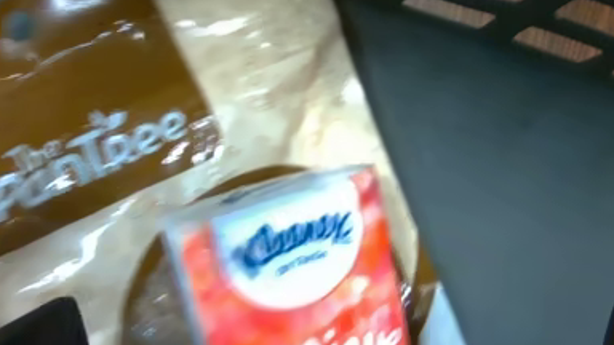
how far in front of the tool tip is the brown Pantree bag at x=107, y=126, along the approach Close to 0.053 metres.
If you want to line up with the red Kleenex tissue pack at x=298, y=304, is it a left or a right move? I'd say left.
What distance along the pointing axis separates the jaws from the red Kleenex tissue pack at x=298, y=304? I'd say 0.019 metres.
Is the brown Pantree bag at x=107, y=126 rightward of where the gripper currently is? No.
